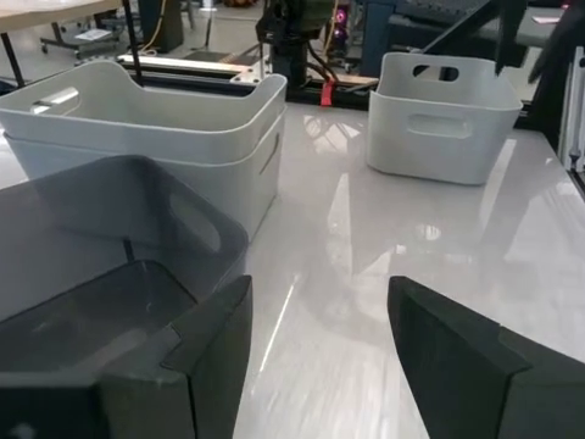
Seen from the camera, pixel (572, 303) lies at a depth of 27 centimeters.
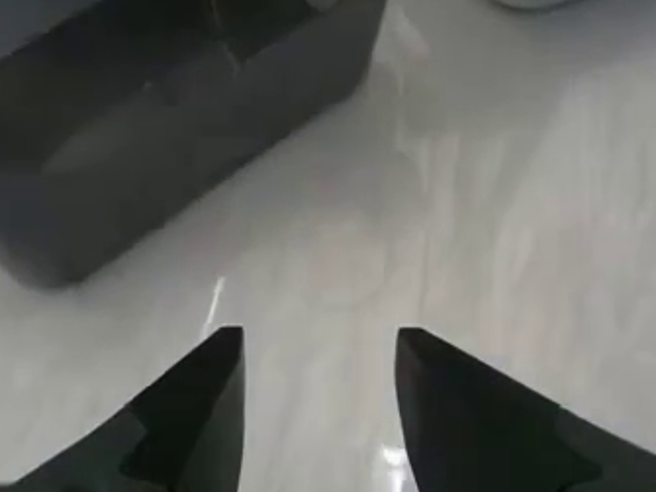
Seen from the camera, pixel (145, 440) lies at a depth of 6 centimeters.
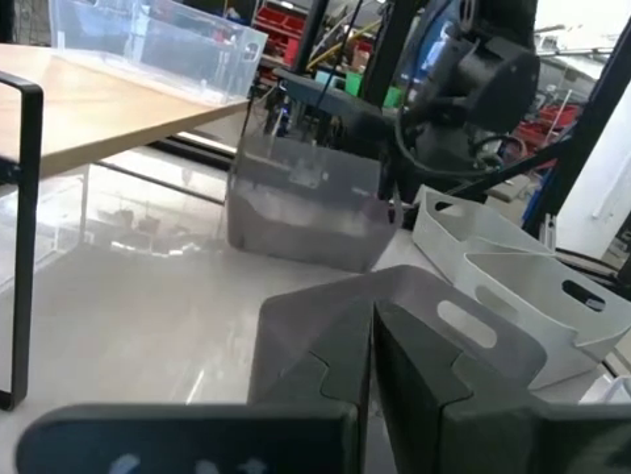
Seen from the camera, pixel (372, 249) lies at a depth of 50 centimeters.
